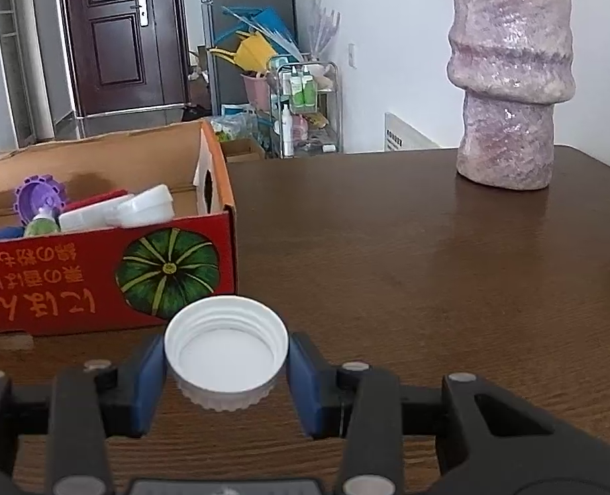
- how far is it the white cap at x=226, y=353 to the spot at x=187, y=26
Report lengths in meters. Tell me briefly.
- The Euclidean distance from the white cap at x=226, y=353 to the spot at x=187, y=26 measures 4.600m.
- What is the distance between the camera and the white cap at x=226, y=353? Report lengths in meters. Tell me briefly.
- Looking through the camera, the white cap at x=226, y=353 is about 0.141m away.
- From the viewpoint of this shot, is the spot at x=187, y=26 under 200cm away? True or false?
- false
